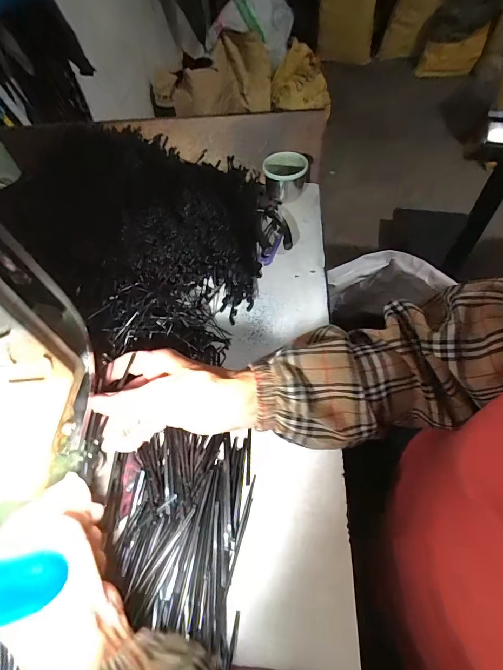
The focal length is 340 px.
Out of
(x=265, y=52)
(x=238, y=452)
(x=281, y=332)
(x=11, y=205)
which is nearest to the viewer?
(x=238, y=452)

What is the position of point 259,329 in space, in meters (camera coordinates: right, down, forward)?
(0.011, -0.007, 0.435)

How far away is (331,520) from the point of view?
1.015 ft

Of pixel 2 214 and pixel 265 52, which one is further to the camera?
pixel 265 52

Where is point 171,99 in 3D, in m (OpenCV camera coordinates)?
(-0.342, -1.003, 1.467)

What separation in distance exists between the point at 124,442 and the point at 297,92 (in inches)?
97.26

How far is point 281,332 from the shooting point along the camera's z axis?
429 millimetres

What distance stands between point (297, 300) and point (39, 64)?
711mm

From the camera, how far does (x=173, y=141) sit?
1.841 ft

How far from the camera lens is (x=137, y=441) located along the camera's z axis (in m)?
0.302

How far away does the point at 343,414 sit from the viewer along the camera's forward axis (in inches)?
11.84

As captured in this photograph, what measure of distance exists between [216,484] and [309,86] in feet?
8.468

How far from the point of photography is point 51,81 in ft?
2.332

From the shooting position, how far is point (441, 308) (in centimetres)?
31.5

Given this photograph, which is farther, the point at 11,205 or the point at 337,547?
the point at 11,205

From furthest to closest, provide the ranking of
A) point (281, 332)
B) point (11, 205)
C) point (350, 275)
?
point (350, 275)
point (11, 205)
point (281, 332)

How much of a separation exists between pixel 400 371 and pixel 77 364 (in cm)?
26.4

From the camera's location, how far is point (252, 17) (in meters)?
1.848

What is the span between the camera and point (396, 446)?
1.463ft

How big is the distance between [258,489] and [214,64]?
5.908 ft

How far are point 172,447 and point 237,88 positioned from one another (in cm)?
198.4

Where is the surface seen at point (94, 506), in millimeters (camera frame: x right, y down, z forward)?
(-120, 131, 263)

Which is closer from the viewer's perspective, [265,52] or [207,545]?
[207,545]
